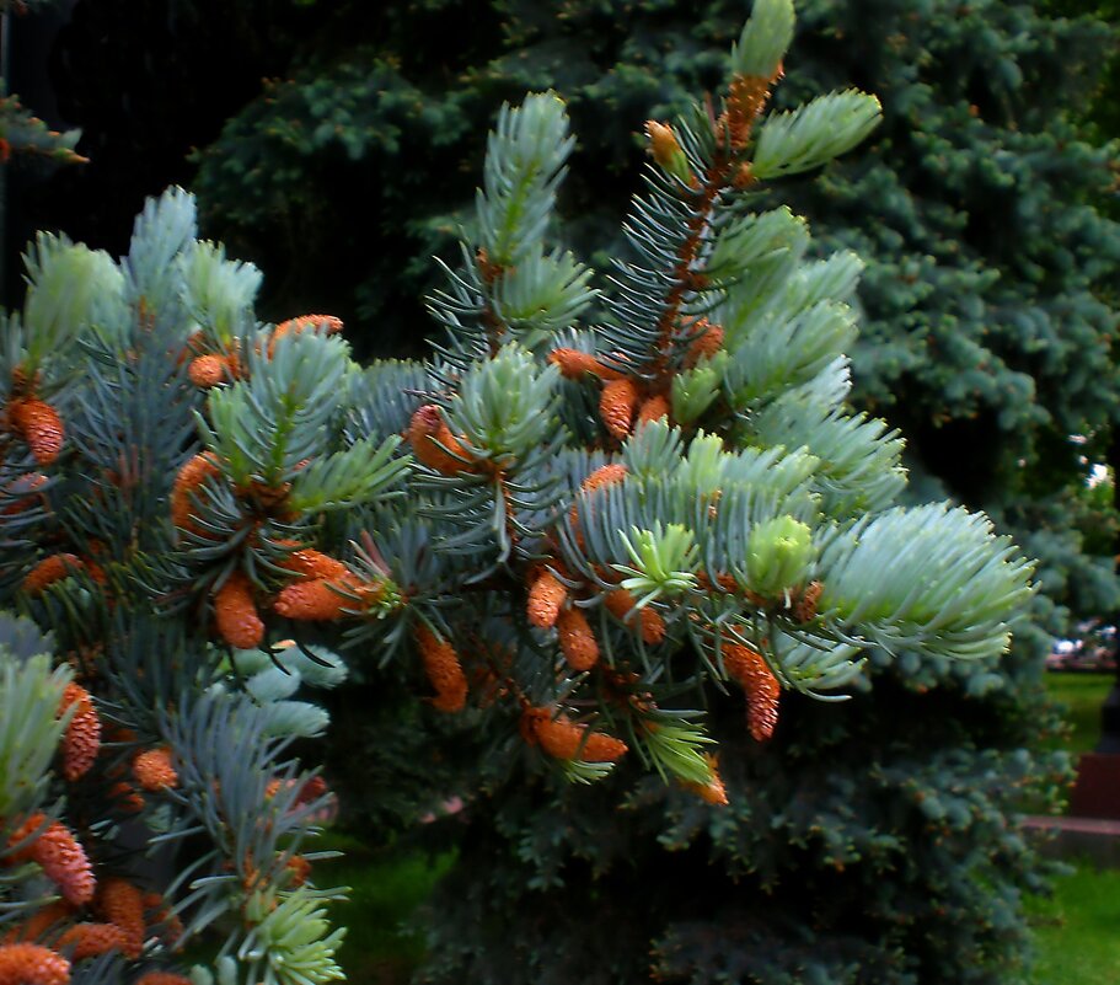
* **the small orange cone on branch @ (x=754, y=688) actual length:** 3 cm.
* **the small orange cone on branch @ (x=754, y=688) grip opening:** 1 cm.
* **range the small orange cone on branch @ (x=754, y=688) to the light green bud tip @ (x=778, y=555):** 8 cm.
